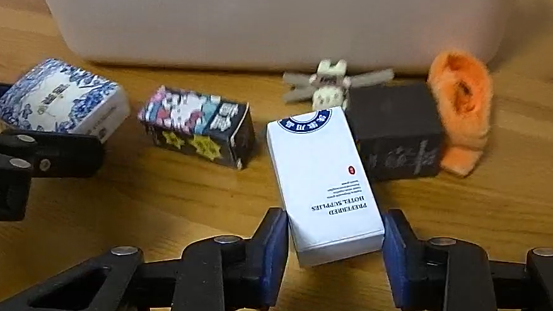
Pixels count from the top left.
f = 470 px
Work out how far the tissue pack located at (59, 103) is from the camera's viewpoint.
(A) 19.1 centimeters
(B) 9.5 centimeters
(A) 19.1 centimeters
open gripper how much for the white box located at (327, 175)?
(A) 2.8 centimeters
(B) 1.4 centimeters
(A) 2.8 centimeters
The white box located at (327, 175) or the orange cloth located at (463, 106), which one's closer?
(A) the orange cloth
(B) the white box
(B) the white box
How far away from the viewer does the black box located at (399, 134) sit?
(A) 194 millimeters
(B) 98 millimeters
(A) 194 millimeters
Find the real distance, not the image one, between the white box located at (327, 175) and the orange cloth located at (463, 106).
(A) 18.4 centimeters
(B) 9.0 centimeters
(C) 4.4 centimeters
(B) 9.0 centimeters
